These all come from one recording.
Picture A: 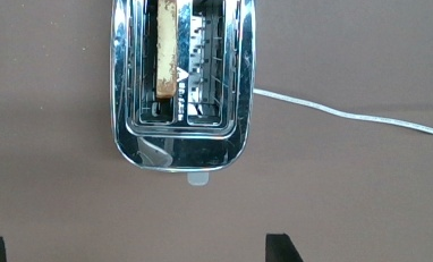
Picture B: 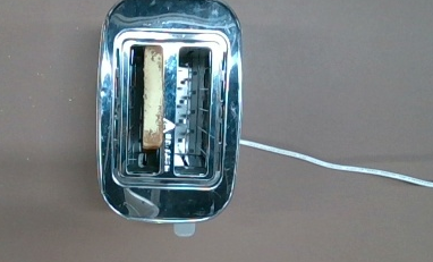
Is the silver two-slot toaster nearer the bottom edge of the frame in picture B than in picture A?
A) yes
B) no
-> A) yes
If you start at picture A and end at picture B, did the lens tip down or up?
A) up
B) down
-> A) up
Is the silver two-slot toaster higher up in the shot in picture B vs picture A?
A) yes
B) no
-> B) no
